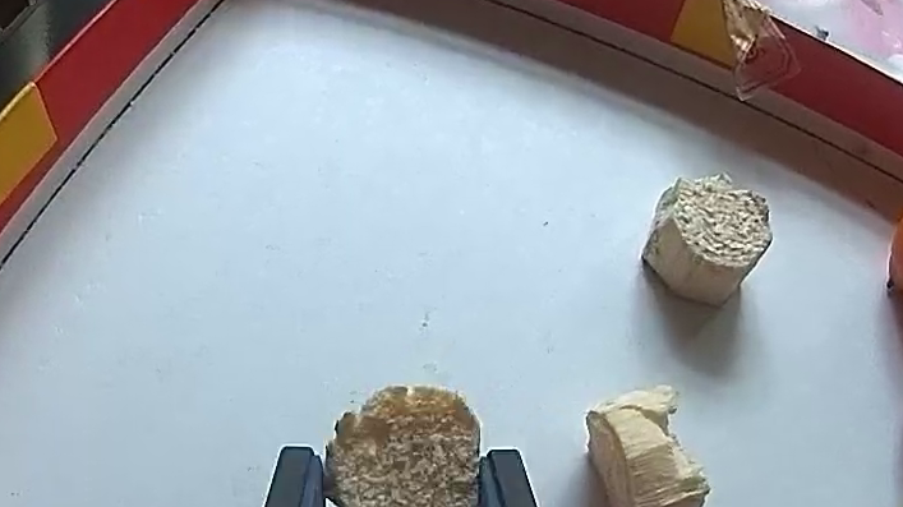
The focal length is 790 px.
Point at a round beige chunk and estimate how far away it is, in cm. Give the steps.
Location: (405, 445)
Endpoints: (325, 461), (478, 461)
Apparent span = 478 − 325 = 153 px
Physical span ≈ 2.3 cm
Distance = focal length × physical span ÷ apparent span = 790 × 2.3 ÷ 153 = 11.9 cm
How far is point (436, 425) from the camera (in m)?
0.119
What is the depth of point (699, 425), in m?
0.153
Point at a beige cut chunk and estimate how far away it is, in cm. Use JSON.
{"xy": [708, 236], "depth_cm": 15.7}
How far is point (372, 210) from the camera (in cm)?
17.5
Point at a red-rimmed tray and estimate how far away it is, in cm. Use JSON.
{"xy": [640, 3], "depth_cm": 20.5}
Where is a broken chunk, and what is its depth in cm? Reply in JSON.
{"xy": [641, 464], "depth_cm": 12.4}
